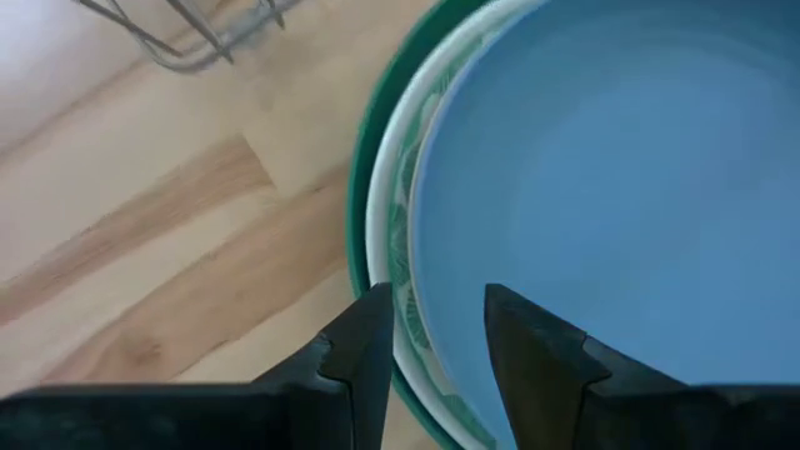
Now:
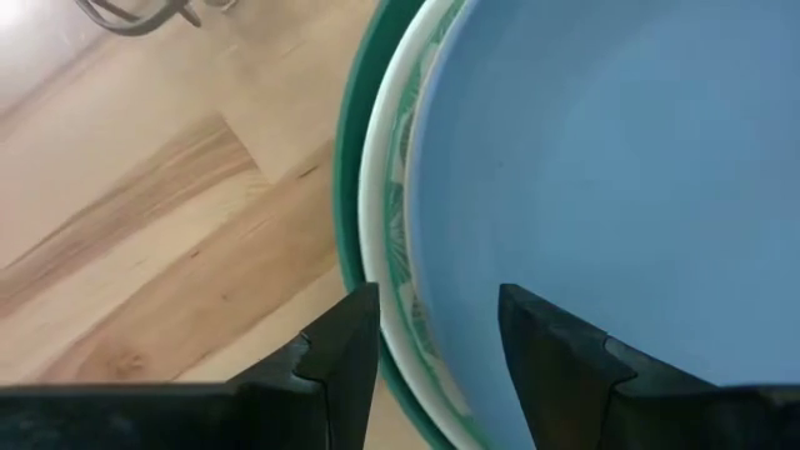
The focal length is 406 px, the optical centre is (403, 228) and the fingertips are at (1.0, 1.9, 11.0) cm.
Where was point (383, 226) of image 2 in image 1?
[386, 239]
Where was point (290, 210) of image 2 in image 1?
[302, 221]
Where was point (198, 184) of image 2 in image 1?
[217, 196]
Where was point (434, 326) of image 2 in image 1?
[426, 321]
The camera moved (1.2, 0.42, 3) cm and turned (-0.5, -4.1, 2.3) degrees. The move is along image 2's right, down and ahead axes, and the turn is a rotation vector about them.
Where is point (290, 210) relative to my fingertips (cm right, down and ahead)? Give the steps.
Match in image 1: (302, 221)
Lens distortion: small
With the camera's turn undone = (302, 221) rotated by (0.5, 4.1, -2.3) degrees = (332, 221)
Disparity in x = 332 - 290 = 42 px
Pixels from centre = 332 - 403 = -71 px
Depth = (focal length · move right - pixels from centre · move ahead) / disparity = (406 · 1.2 - (-71) · 3) / 42 = (487.2 - (-213)) / 42 = 700.2 / 42 = 16.7 cm
Right of the camera = (x - centre x) · depth / focal length = (290 - 403) · 16.7 / 406 = -4.6 cm
Down from the camera = (y - centre y) · depth / focal length = (210 - 228) · 16.7 / 406 = -0.7 cm
From the fingertips = (right, down, depth) - fingertips = (-4.6, -0.7, 16.7) - (1.0, 1.9, 11.0) = (-5.6, -2.6, 5.7) cm
Would closing now pinch that exact spot? no
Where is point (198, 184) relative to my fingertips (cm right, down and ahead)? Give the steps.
Match in image 1: (217, 196)
Lens distortion: small
With the camera's turn undone = (217, 196) rotated by (0.5, 4.1, -2.3) degrees = (250, 200)
Disparity in x = 250 - 198 = 52 px
Pixels from centre = 250 - 403 = -153 px
Depth = (focal length · move right - pixels from centre · move ahead) / disparity = (406 · 1.2 - (-153) · 3) / 52 = (487.2 - (-459)) / 52 = 946.2 / 52 = 18.2 cm
Right of the camera = (x - centre x) · depth / focal length = (198 - 403) · 18.2 / 406 = -9.2 cm
Down from the camera = (y - centre y) · depth / focal length = (184 - 228) · 18.2 / 406 = -2.0 cm
From the fingertips = (right, down, depth) - fingertips = (-9.2, -2.0, 18.2) - (1.0, 1.9, 11.0) = (-10.2, -3.9, 7.2) cm
Would closing now pinch that exact spot? no
